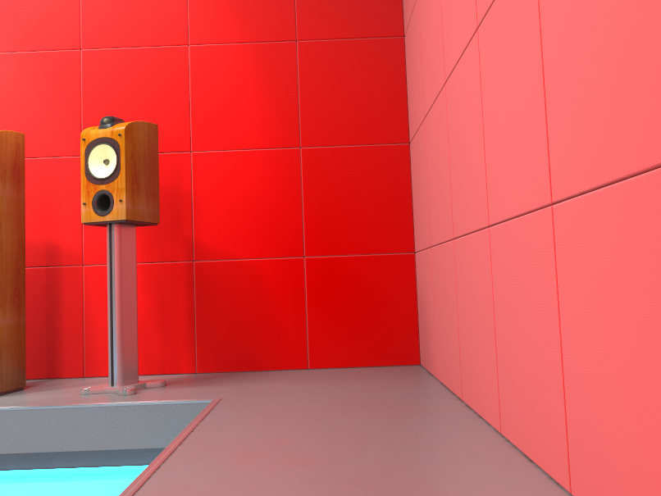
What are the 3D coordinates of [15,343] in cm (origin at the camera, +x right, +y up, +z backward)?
(-124, -37, -287)

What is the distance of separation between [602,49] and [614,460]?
586 millimetres

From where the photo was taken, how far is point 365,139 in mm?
3305

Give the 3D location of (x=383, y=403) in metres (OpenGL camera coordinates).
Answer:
(0.16, -0.48, -2.27)

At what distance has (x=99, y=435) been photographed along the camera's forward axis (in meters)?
2.45

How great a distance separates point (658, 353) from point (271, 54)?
272 cm

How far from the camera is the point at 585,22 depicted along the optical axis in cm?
108

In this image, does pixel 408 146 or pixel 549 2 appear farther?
pixel 408 146

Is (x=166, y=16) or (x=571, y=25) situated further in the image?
(x=166, y=16)

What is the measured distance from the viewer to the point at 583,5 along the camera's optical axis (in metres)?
1.09

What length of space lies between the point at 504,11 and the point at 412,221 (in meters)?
1.79

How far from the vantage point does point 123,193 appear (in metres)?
2.71

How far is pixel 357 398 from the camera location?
240cm

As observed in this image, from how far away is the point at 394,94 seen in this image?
3.32 meters

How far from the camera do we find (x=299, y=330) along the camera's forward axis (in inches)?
128

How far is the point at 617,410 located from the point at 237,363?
2381 millimetres

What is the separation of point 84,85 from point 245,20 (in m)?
0.80

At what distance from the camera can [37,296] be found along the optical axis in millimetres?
3264

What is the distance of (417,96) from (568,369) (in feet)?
6.29

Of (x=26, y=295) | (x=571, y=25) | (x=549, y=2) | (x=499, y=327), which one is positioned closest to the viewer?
(x=571, y=25)

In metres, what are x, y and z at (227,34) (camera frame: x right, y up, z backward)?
(-0.48, 0.99, -3.33)

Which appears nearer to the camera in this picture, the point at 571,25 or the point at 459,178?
the point at 571,25

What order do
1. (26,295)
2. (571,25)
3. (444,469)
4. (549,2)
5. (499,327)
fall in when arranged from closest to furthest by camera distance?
(571,25), (549,2), (444,469), (499,327), (26,295)
